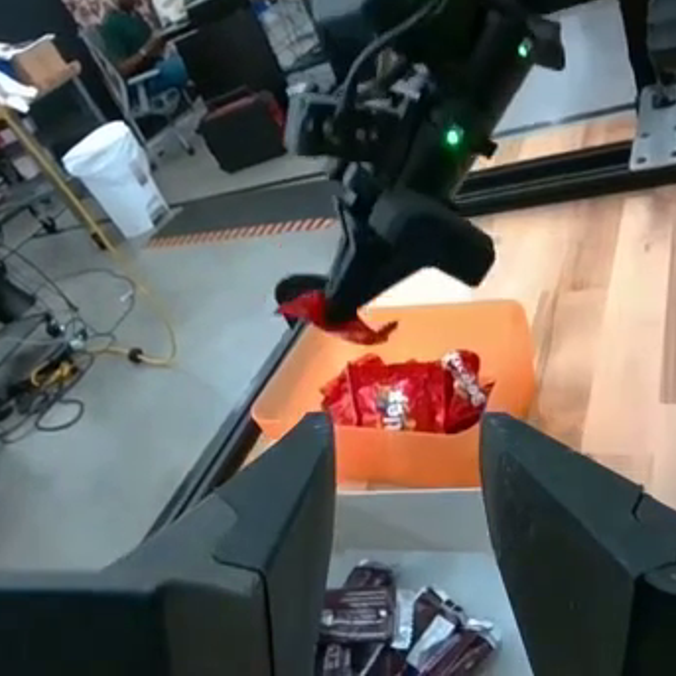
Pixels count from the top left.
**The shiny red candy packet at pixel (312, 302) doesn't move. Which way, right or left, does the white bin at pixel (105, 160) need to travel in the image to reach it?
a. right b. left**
a

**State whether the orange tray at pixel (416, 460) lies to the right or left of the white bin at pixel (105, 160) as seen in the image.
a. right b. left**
a

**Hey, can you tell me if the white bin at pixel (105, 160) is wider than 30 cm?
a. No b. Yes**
b

